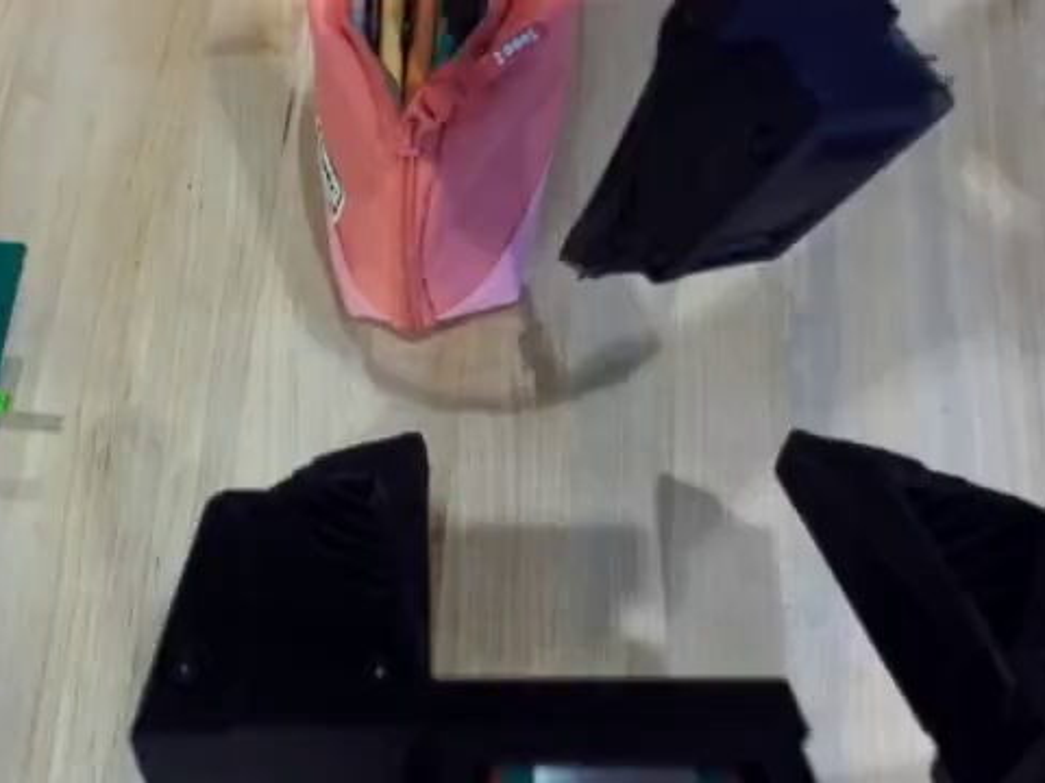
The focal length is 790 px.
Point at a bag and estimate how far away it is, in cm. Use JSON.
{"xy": [434, 164], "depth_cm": 26.7}
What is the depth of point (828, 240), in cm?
34.8
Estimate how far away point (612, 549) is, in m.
0.32
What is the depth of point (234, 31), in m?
0.39
